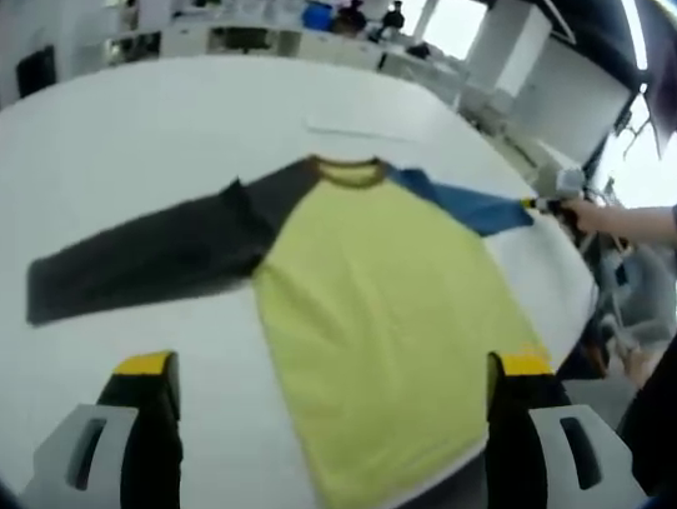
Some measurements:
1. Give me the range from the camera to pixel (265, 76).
24 inches.
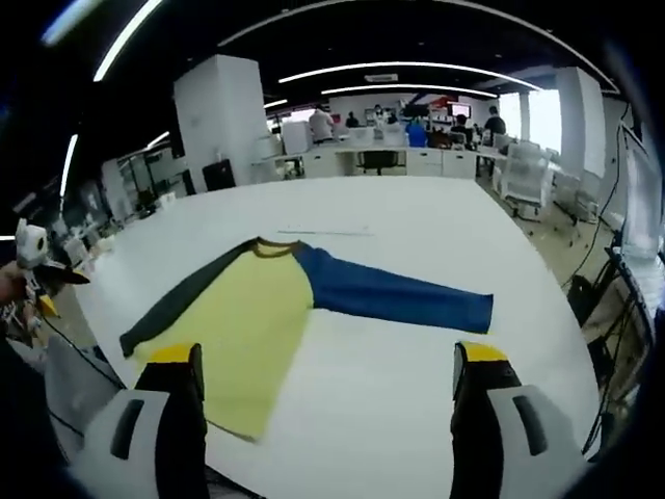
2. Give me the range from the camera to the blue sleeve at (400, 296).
14 inches.
